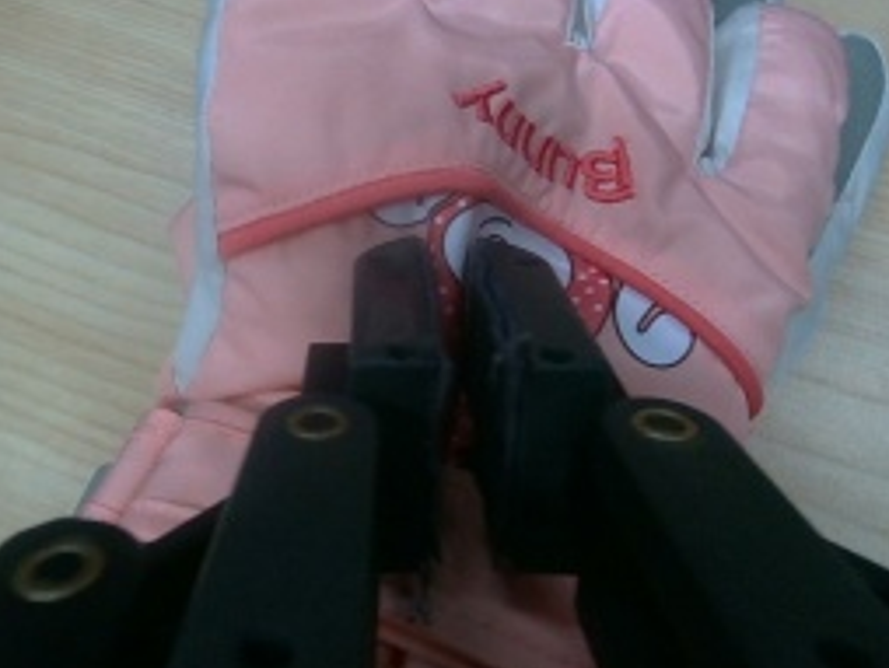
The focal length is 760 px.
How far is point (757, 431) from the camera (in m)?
0.157
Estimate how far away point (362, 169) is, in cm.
10.8
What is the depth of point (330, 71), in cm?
11.3
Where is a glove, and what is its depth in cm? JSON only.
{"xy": [509, 68], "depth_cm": 11.3}
